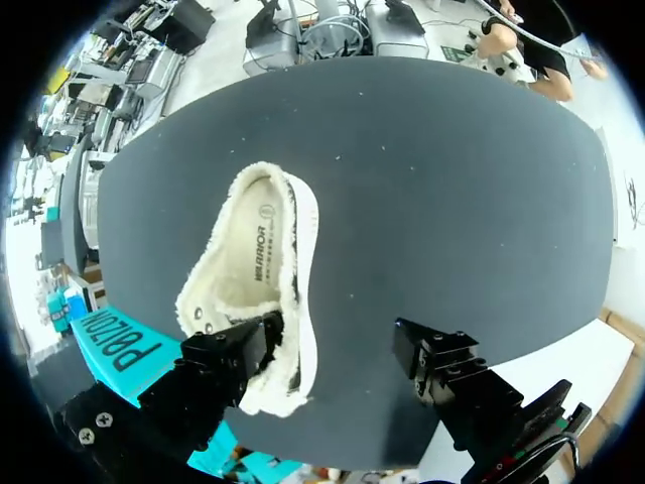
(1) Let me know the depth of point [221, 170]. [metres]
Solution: 0.211 m
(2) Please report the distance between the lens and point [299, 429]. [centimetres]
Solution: 24.6 cm
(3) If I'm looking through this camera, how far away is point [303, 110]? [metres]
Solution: 0.186 m
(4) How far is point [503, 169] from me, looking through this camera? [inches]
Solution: 6.1 in
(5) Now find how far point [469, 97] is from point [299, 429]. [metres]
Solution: 0.505 m
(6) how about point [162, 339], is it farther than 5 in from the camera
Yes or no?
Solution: Yes
